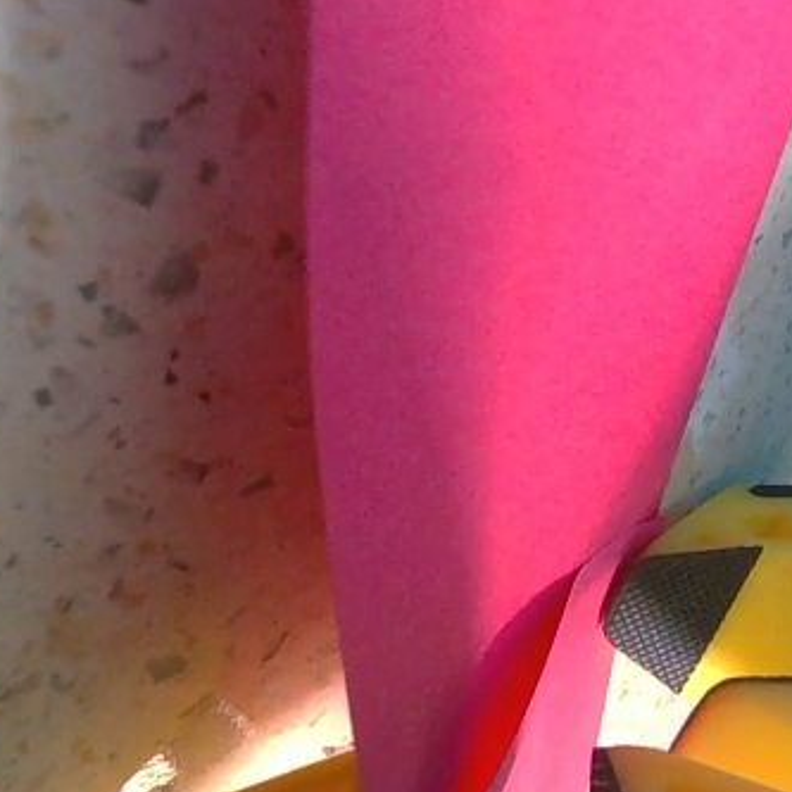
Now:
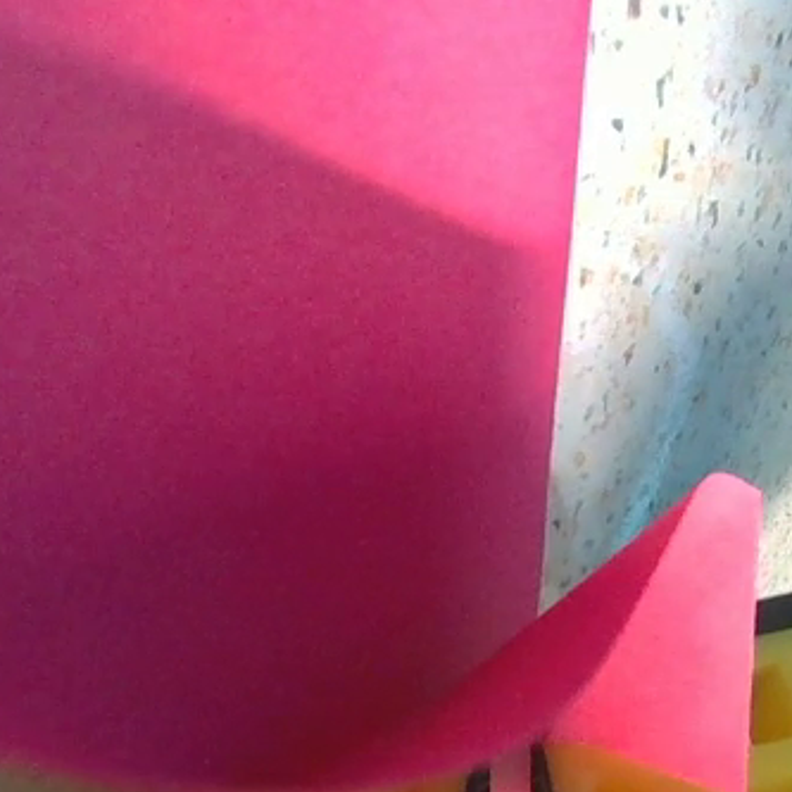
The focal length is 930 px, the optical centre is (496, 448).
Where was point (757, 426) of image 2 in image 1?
hidden
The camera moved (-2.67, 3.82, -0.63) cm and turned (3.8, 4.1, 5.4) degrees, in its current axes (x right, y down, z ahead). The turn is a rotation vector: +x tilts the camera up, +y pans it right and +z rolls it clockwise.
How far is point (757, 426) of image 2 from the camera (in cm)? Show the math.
In image 1: hidden, so can't triangulate
Estimated depth ≈ 18.9 cm
